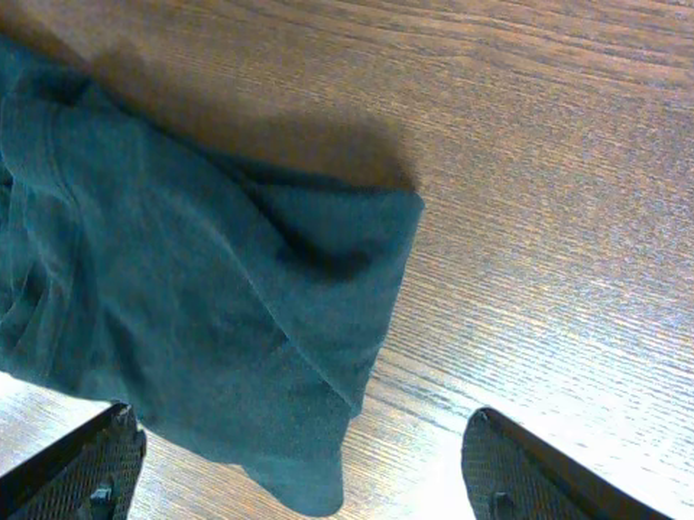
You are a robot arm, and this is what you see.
Prompt: Need depth of the spot at 528,419 from the camera.
Response: About 22.8 cm

Prompt: Need depth of the spot at 119,156 from the camera.
Response: About 21.7 cm

Prompt: Need depth of the spot at 612,49 from the camera.
Response: About 19.7 cm

Prompt: Need depth of the spot at 226,51 from the camera.
Response: About 22.5 cm

Prompt: Need depth of the spot at 615,324 from the camera.
Response: About 21.4 cm

Prompt: Need depth of the spot at 333,324 from the camera.
Response: About 21.8 cm

Prompt: What's the z-distance of the spot at 667,474 from the camera?
Response: About 22.1 cm

Prompt: How much is the distance from the spot at 119,156 to the spot at 528,419?
Response: About 23.2 cm

